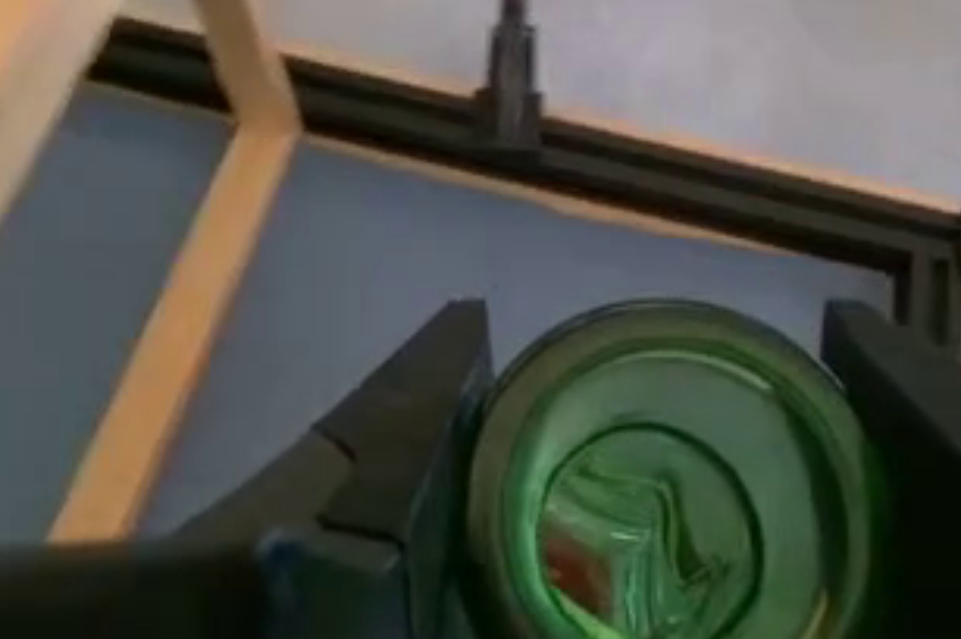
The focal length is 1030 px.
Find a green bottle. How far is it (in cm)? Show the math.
Location: (674, 499)
Opposite edges: (467, 530), (881, 530)
Apparent span = 881 - 467 = 414 px
True span ≈ 3.3 cm
Depth = focal length × true span / apparent span = 1030 × 3.3 / 414 = 8.2 cm
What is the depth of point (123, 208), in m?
0.36
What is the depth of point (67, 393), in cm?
33.1
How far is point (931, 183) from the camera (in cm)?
139.5
